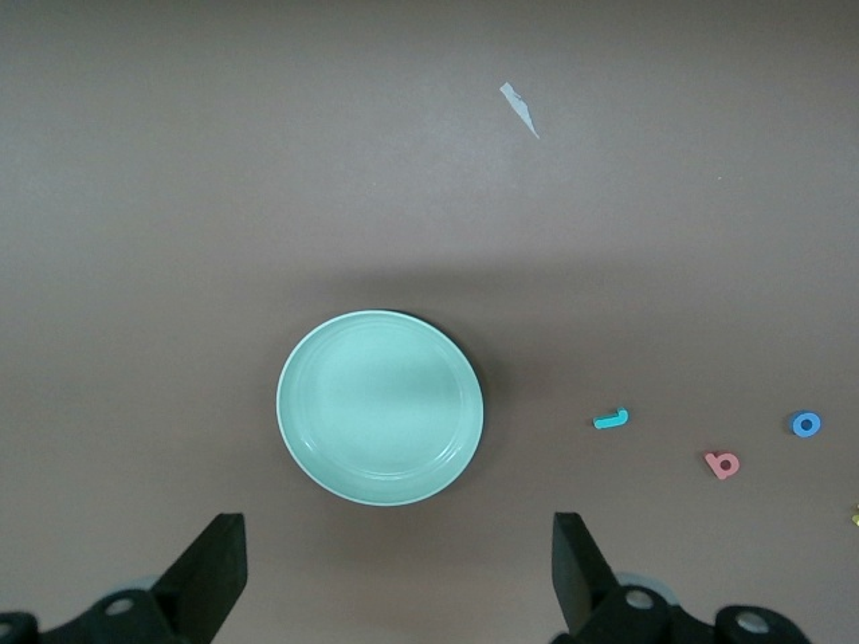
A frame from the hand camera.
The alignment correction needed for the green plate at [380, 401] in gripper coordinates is 0.043 m to the left and 0.042 m down.
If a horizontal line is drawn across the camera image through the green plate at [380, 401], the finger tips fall below it.
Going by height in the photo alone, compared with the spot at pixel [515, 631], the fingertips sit higher.
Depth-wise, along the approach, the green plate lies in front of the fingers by 0.348 m.
